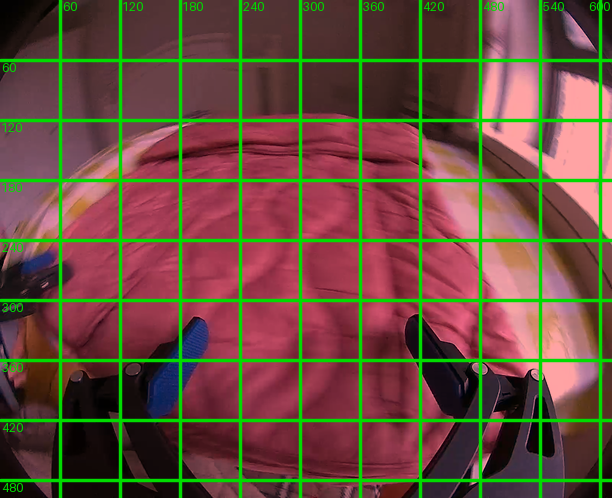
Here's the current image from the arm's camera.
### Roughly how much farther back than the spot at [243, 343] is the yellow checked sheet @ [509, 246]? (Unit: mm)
Approximately 87 millimeters.

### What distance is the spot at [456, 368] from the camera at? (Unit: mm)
Approximately 65 millimeters.

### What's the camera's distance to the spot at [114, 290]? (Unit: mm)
Approximately 140 millimeters.

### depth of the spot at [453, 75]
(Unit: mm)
Approximately 551 millimeters.

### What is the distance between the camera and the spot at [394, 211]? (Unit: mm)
Approximately 215 millimeters.

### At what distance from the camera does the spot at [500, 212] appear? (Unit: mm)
Approximately 261 millimeters.

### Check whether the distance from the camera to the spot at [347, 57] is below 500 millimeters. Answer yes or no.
No.

